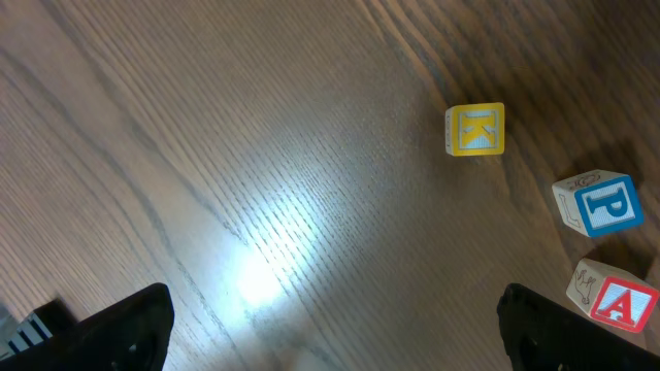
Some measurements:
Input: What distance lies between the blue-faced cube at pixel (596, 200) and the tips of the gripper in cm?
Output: Around 18.3 centimetres.
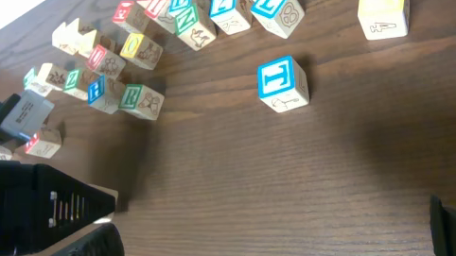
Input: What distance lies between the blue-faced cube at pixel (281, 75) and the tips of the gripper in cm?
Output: Around 15.8 centimetres.
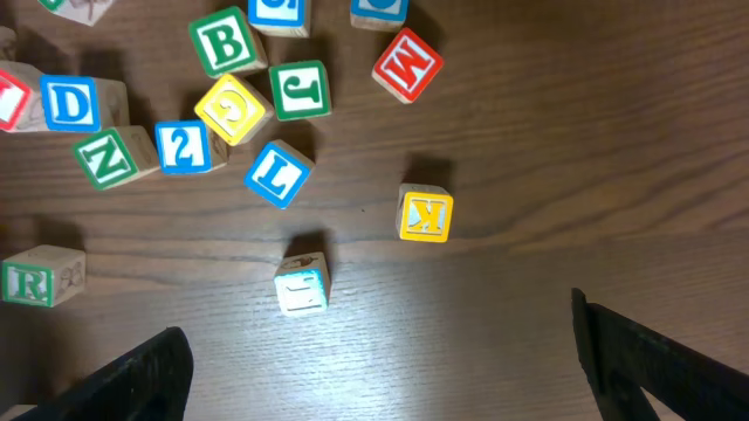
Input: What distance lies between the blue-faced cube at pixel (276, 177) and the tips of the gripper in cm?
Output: Around 15.2 centimetres.
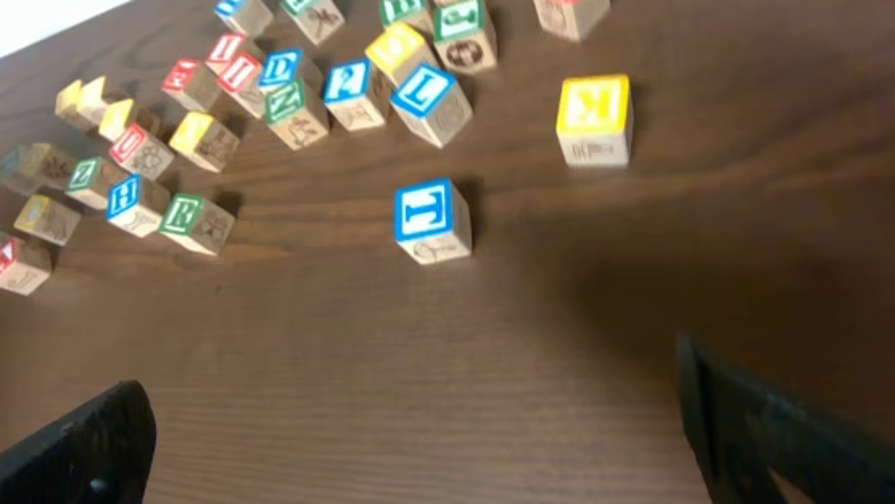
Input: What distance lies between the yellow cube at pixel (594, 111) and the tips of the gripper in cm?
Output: Around 18.9 centimetres.
